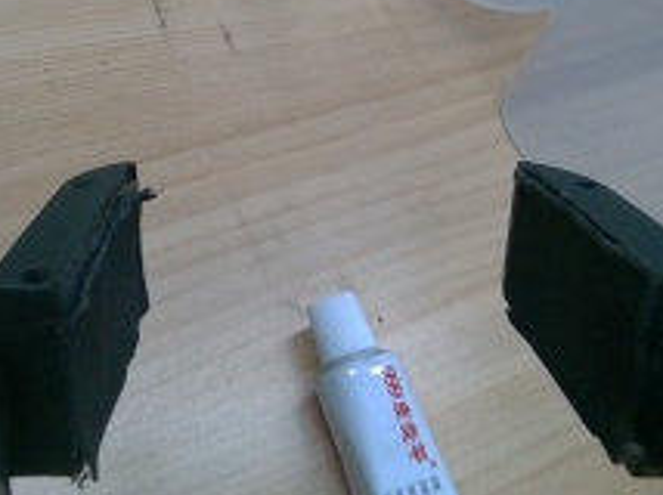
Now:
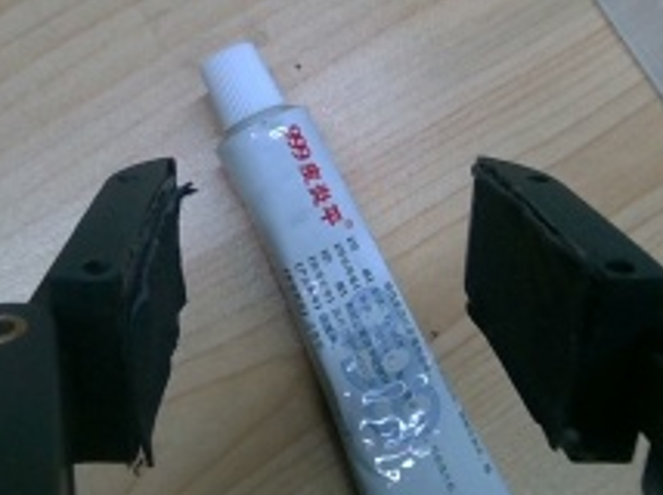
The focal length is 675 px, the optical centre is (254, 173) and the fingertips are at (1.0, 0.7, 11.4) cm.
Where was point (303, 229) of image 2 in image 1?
[393, 462]
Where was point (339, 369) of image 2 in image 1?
out of view
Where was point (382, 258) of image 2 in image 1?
out of view
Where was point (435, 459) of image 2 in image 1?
out of view
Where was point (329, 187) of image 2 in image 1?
[417, 426]
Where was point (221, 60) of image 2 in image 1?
[328, 303]
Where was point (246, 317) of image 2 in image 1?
out of view
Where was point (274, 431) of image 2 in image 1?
out of view
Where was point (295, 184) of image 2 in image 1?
[388, 419]
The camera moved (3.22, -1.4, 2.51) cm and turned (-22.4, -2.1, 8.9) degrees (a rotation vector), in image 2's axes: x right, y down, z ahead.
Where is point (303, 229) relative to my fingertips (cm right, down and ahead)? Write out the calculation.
Same point in image 1: (393, 462)
Lens distortion: small
With the camera's turn undone = (393, 462) rotated by (22.4, 2.1, -8.9) degrees = (428, 160)
Disparity in x = 428 - 303 = 125 px
Pixels from centre = 428 - 254 = 174 px
Depth = (focal length * move right - pixels from centre * move ahead) / disparity = (675 * 3.22 - 174 * 2.51) / 125 = (2173.5 - 436.74) / 125 = 1736.76 / 125 = 13.9 cm
Right of the camera = (x - centre x) * depth / focal length = (303 - 254) * 13.9 / 675 = 1.0 cm
Down from the camera = (y - centre y) * depth / focal length = (229 - 173) * 13.9 / 675 = 1.2 cm
From the fingertips = (right, down, depth) - fingertips = (1.0, 1.2, 13.9) - (1.0, 0.7, 11.4) = (0.0, 0.5, 2.5) cm
Between the fingers? no
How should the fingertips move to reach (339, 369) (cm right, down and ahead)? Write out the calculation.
Same point in image 1: out of view, so can't triangulate
Depth ≈ 13.4 cm
Right of the camera = (x - centre x) * depth / focal length = (339 - 254) * 13.4 / 675 = 1.7 cm
Down from the camera = (y - centre y) * depth / focal length = (369 - 173) * 13.4 / 675 = 3.9 cm
From the fingertips = (right, down, depth) - fingertips = (1.7, 3.9, 13.4) - (1.0, 0.7, 11.4) = (0.7, 3.2, 2.0) cm
Between the fingers? no
